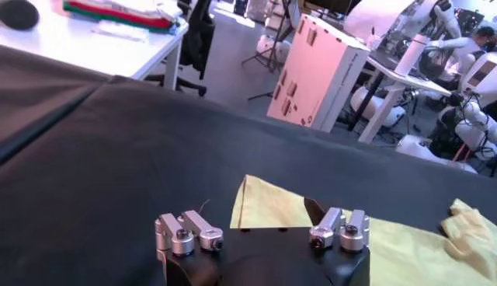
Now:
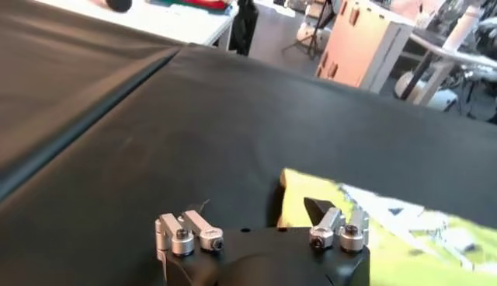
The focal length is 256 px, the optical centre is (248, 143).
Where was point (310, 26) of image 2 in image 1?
[269, 39]
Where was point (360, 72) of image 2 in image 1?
[319, 96]
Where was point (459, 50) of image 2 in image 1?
[409, 74]
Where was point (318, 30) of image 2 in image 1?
[277, 43]
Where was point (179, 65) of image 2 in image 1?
[92, 114]
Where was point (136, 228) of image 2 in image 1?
out of view
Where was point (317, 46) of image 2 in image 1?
[276, 59]
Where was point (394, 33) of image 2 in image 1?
[351, 57]
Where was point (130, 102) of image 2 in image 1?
out of view
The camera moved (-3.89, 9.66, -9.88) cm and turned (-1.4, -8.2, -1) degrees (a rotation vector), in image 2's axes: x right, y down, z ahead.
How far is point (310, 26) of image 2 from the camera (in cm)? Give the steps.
In image 1: (269, 39)
Lens distortion: small
With the camera's turn undone = (269, 39) rotated by (1.4, 8.2, 1) degrees = (309, 30)
Disparity in y = 30 - 26 = 4 px, too small to triangulate
Depth by eye ≈ 373.9 cm
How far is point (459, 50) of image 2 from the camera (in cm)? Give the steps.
In image 1: (409, 74)
Lens distortion: small
With the camera's turn undone = (409, 74) rotated by (1.4, 8.2, 1) degrees = (469, 63)
Disparity in y = 63 - 50 = 13 px
Pixels from centre = 63 - 143 = -80 px
Depth = (focal length · move down - pixels from centre · move ahead) / disparity = (256 · 9.66 - (-80) · (-9.88)) / 13 = (2472.96 - 790.4) / 13 = 1682.56 / 13 = 129.4 cm
